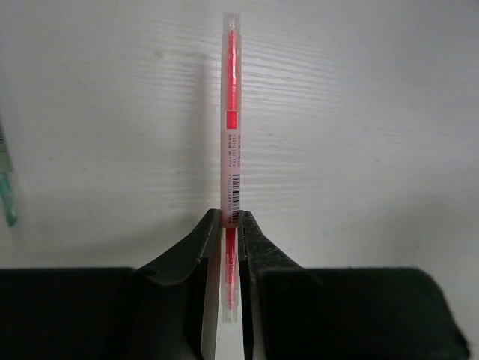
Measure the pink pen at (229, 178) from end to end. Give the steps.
True size ≈ 18.1 cm
Edges: (228, 321), (232, 13)
Size in pixels = √((232 - 228)² + (321 - 13)²) = 308 px
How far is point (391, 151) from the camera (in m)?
0.216
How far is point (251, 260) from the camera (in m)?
0.082
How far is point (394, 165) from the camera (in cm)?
21.9
